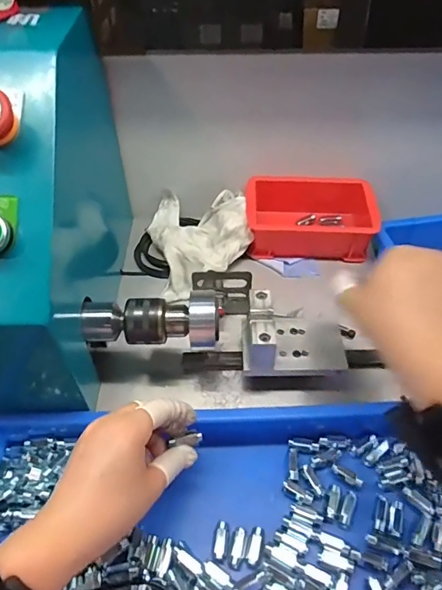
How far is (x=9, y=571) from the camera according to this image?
0.271m

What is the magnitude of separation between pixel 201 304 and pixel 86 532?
18.3 cm

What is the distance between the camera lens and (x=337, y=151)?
1.869 ft

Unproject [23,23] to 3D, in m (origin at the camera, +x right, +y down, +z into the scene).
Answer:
(-0.164, -0.226, 0.383)

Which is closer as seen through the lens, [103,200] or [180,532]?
[180,532]

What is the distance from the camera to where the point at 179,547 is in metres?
0.355

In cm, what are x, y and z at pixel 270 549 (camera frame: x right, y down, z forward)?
(3.9, 19.9, 35.8)

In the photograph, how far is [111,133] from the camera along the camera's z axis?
0.525 metres

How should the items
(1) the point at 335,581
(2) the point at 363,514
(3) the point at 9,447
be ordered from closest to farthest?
(1) the point at 335,581, (2) the point at 363,514, (3) the point at 9,447

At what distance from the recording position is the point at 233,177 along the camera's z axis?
566 mm

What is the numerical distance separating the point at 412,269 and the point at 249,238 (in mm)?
232

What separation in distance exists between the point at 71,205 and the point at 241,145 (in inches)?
8.62

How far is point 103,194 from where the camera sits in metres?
0.574

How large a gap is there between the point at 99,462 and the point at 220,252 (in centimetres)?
28.8

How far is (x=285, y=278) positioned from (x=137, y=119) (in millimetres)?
256

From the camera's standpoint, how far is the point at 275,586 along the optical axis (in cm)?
34.1

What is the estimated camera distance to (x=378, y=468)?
0.402 m

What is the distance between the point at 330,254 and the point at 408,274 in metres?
0.214

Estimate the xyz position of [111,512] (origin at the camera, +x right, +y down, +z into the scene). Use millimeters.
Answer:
(-71, 142, 299)

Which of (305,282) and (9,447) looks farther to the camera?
(305,282)

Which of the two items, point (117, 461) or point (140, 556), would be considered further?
point (140, 556)

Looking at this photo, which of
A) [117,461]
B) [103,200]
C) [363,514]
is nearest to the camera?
[117,461]

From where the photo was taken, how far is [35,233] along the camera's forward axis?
0.323 m
